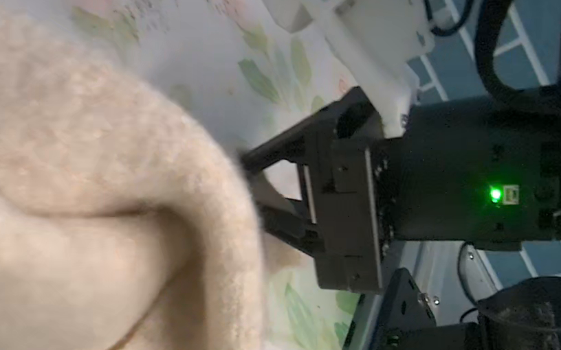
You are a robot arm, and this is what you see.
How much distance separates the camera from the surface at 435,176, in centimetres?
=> 22 centimetres.
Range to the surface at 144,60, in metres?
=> 0.29 metres.
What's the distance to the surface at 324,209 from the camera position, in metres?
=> 0.22 metres.
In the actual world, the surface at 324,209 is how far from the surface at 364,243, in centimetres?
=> 2 centimetres.
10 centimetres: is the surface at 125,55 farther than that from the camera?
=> Yes.
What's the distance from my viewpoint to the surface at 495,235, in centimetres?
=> 22 centimetres.
